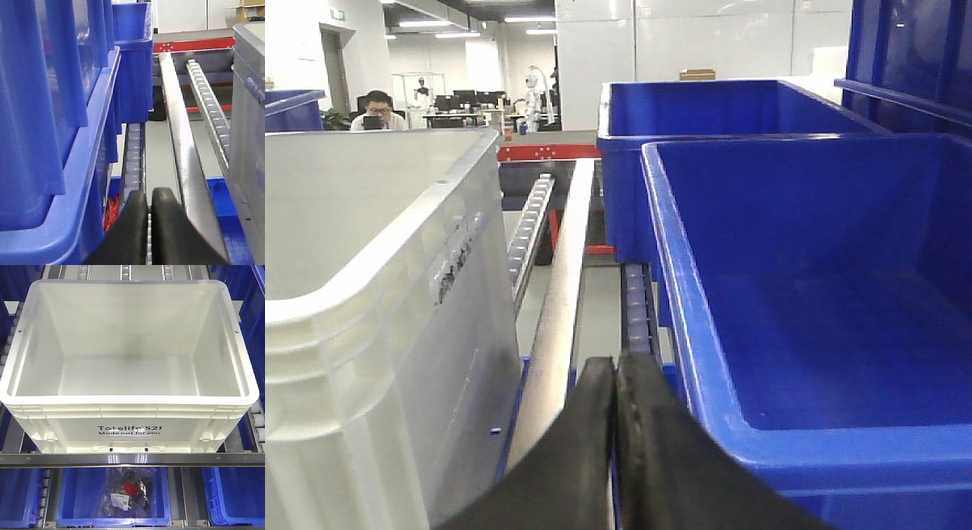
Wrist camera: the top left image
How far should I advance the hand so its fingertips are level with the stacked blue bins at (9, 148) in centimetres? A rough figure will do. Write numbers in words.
Seven centimetres.
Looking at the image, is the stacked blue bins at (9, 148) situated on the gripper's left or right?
Left.
